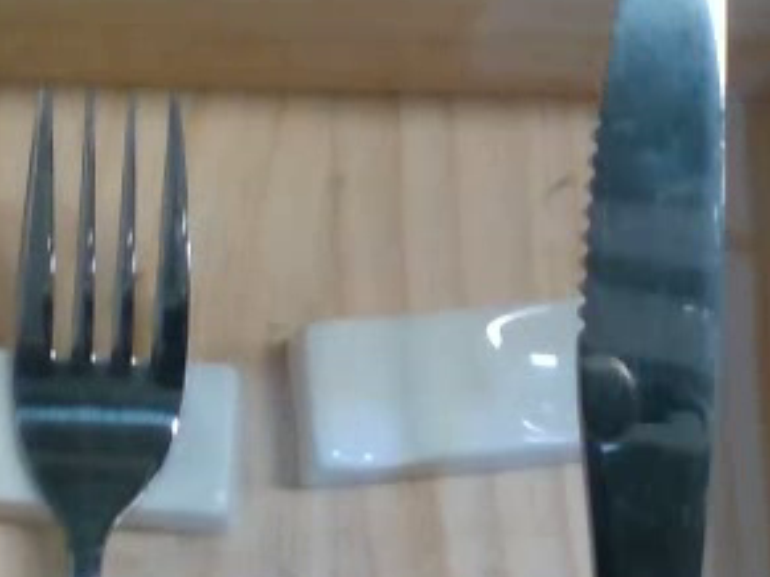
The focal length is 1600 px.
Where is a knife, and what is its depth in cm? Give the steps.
Pixel: (660, 379)
Edge pixels: (582, 304), (719, 311)
Apparent size = sqrt((719 - 582)**2 + (311 - 304)**2) = 137 px
True size ~ 1.4 cm
Depth = focal length * true size / apparent size = 1600 * 1.4 / 137 = 16.4 cm
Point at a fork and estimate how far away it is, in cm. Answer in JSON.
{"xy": [96, 459], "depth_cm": 30.3}
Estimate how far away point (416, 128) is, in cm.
34.4
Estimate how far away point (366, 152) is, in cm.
34.2
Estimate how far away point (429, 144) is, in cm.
34.3
